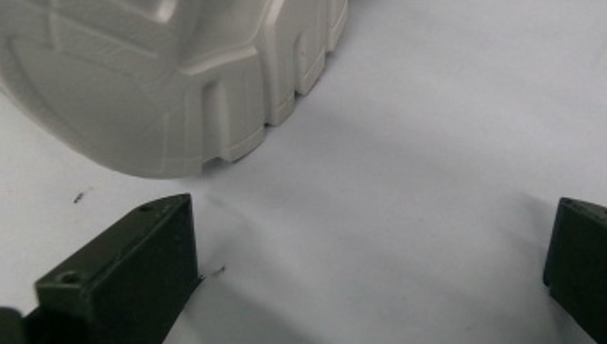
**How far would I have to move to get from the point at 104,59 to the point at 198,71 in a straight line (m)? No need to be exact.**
Around 0.02 metres.

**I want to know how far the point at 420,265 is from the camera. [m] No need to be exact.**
Around 0.10 metres.

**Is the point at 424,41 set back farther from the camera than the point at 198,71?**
Yep.

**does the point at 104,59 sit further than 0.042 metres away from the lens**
Yep.

